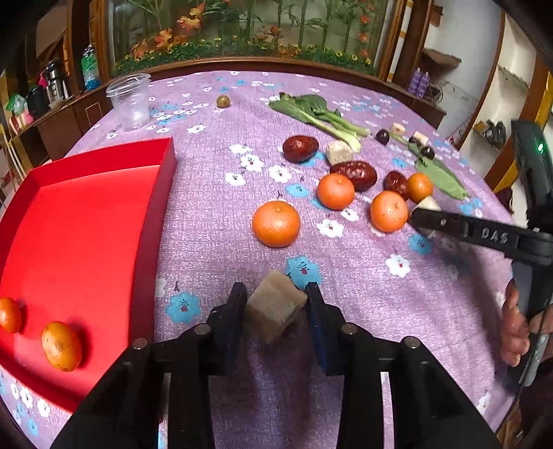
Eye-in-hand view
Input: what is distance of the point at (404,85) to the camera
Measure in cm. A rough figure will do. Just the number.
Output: 107
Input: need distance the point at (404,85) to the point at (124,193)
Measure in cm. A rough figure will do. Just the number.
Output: 176
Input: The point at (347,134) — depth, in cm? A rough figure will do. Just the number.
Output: 26
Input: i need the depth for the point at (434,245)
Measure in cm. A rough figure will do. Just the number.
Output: 17
